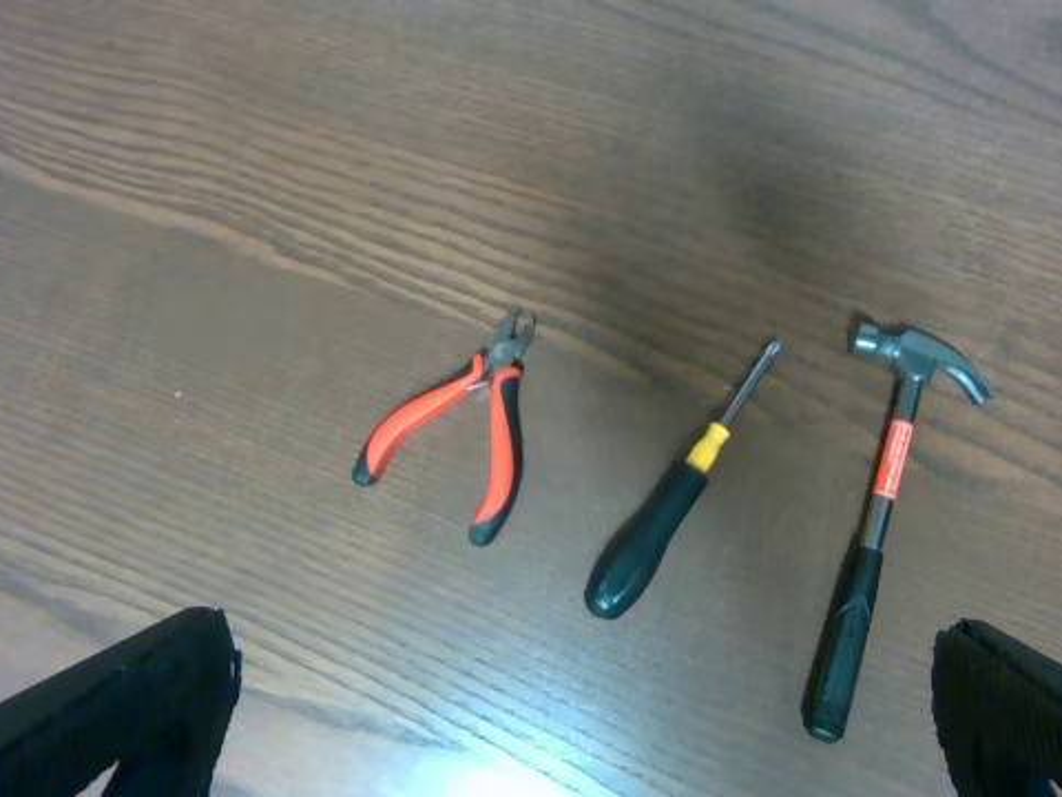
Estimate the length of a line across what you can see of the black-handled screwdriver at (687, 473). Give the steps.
Physical size: about 15.1 cm
Opposite edges: (594, 614), (776, 342)
Size in the image = sqrt((776 - 594)^2 + (614 - 342)^2) = 327 px
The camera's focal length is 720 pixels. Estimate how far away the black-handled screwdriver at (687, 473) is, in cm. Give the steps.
Depth = focal length * physical size / size in the image = 720 * 15.1 / 327 = 33.2 cm
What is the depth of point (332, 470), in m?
0.340
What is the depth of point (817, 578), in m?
0.320
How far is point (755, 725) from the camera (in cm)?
30.7
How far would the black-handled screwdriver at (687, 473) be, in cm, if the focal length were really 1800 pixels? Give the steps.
Depth = focal length * physical size / size in the image = 1800 * 15.1 / 327 = 83.1 cm
